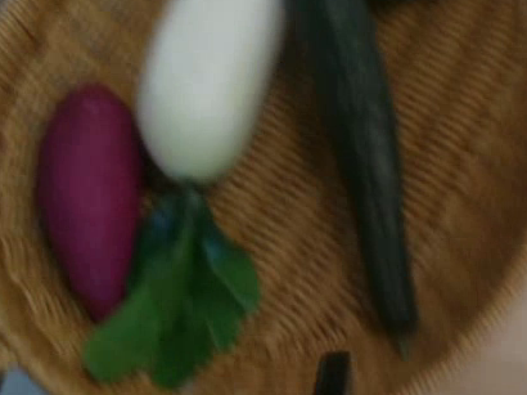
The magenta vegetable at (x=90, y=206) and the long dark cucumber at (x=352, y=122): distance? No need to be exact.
about 13 centimetres
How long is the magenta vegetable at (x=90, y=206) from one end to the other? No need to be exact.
about 11 centimetres
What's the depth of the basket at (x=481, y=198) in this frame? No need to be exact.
about 39 centimetres
